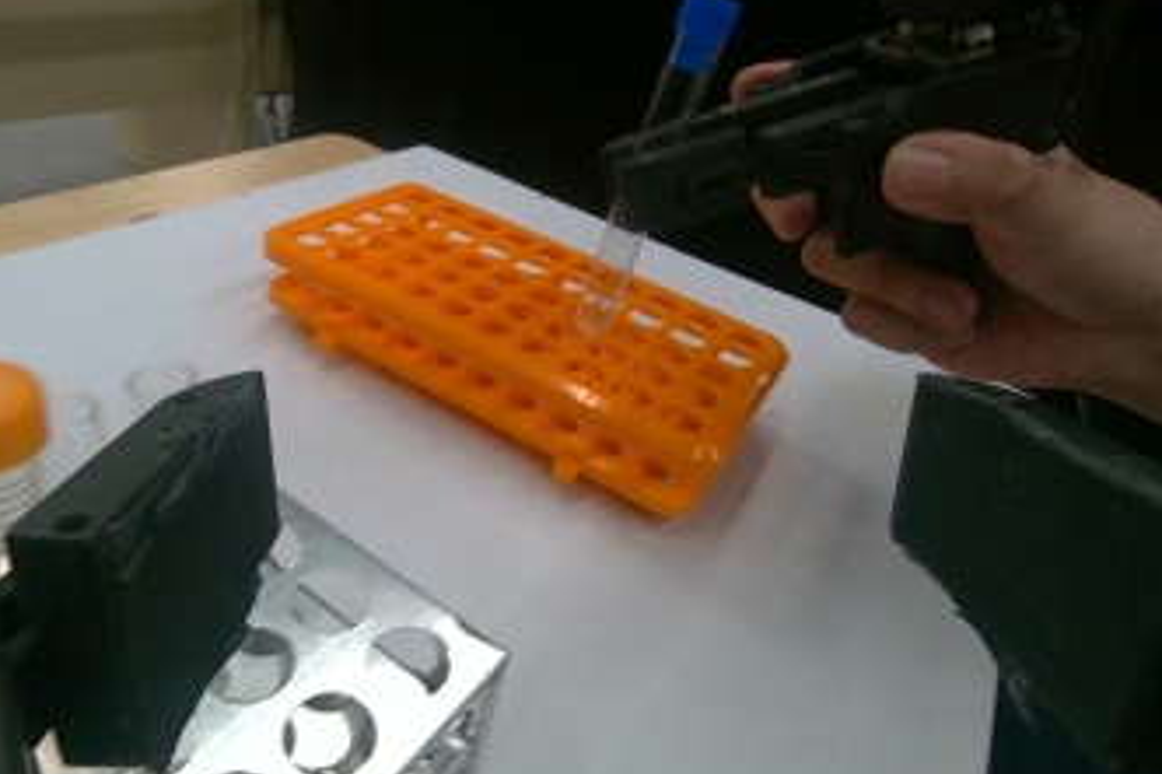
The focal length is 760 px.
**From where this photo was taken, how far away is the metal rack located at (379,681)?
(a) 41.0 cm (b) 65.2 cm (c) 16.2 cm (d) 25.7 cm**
(c)

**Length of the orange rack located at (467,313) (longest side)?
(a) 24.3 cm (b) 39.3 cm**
(a)

